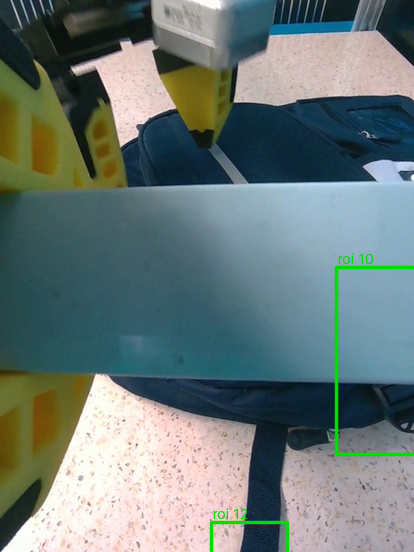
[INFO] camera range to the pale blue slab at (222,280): 0.056m
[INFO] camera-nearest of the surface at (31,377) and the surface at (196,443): the surface at (31,377)
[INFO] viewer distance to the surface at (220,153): 0.275m
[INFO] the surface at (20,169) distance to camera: 0.057m
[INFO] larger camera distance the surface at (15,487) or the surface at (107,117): the surface at (107,117)
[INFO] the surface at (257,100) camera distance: 0.542m
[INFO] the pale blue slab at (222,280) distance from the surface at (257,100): 0.570m
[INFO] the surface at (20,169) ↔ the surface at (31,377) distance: 0.037m
